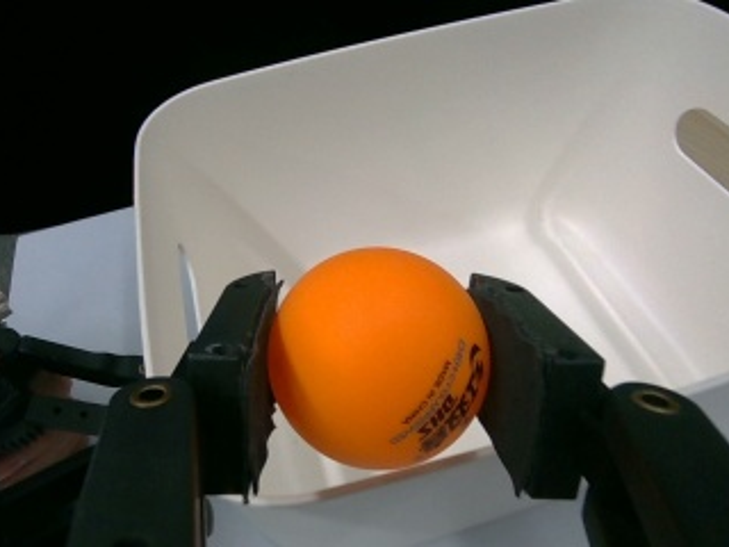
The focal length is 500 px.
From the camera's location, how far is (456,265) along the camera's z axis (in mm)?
327

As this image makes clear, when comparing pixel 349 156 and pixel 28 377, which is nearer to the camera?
pixel 28 377

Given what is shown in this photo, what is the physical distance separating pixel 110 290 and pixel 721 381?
0.329 m

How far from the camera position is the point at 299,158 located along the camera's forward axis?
0.257m

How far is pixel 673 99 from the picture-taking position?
25.9cm

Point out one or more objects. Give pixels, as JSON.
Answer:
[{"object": "ball", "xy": [379, 354]}]

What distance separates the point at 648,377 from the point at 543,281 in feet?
0.252

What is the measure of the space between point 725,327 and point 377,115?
205mm

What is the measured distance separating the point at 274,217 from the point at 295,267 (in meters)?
0.042

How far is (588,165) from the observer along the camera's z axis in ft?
1.009

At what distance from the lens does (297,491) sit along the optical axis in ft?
0.785

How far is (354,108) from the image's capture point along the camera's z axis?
0.249 metres

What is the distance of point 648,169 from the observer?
11.02 inches

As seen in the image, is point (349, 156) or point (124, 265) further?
point (124, 265)

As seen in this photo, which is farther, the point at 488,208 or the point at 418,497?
the point at 488,208

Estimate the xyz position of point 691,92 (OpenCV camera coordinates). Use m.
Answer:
(0.157, -0.087, 0.251)

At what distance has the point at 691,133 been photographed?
256 millimetres

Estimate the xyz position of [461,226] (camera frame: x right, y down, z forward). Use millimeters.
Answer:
(63, -31, 332)
